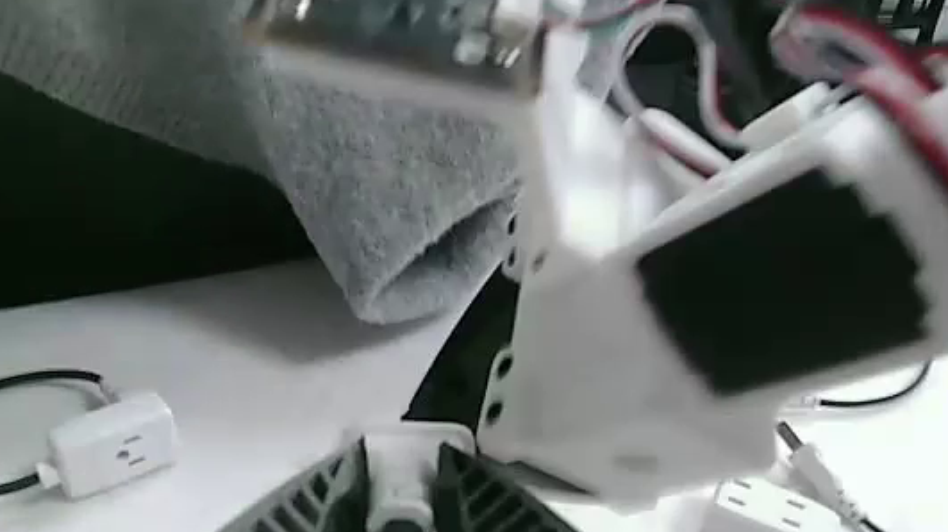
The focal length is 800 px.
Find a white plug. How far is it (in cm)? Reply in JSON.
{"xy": [120, 441], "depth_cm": 34.0}
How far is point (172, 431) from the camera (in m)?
0.354
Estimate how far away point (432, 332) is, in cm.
46.2
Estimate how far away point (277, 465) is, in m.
0.365
